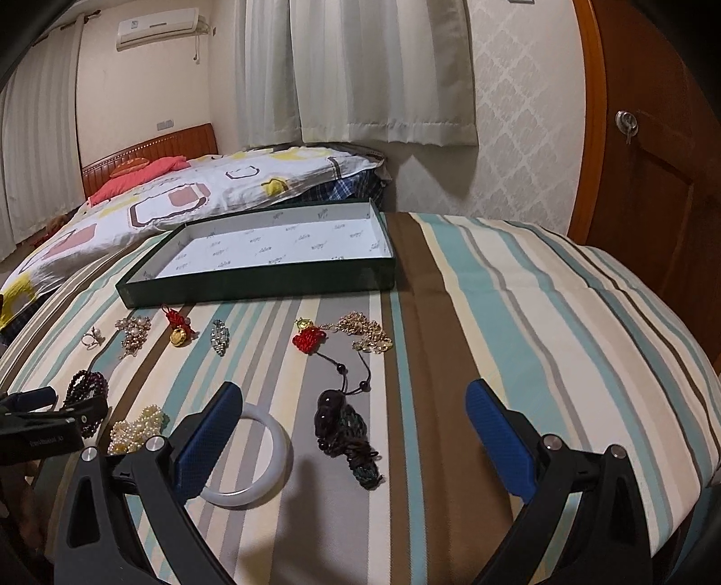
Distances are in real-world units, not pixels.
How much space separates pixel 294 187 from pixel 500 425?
2.804ft

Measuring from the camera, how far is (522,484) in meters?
0.06

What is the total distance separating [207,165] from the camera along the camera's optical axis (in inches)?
49.24

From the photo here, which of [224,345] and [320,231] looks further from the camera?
[320,231]

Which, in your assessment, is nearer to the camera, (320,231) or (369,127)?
(320,231)

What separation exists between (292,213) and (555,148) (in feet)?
2.38

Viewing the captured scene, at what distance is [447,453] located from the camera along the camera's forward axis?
13.4 cm

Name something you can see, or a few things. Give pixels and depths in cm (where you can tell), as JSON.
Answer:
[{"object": "cord", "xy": [345, 428]}, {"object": "wooden door", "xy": [654, 158]}, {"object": "pearl strand", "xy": [135, 428]}, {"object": "white bangle", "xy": [257, 455]}, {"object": "red pillow", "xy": [135, 178], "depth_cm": 141.7}, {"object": "dark green box", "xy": [271, 281], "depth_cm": 25.1}]

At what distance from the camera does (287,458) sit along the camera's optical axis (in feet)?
0.45

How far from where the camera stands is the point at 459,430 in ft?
0.47

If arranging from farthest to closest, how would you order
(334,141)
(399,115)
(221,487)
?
(334,141) → (399,115) → (221,487)

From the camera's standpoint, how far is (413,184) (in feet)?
3.05

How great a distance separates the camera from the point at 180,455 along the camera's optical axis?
6.1 cm

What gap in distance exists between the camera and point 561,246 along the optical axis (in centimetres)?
36.3

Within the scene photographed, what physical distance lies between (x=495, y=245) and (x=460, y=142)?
53.7 centimetres

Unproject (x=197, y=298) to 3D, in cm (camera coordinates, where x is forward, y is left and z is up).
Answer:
(25.7, 16.2, 1.1)

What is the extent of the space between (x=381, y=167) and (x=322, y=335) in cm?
93.4

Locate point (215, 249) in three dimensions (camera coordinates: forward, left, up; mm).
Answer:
(368, 202, 88)
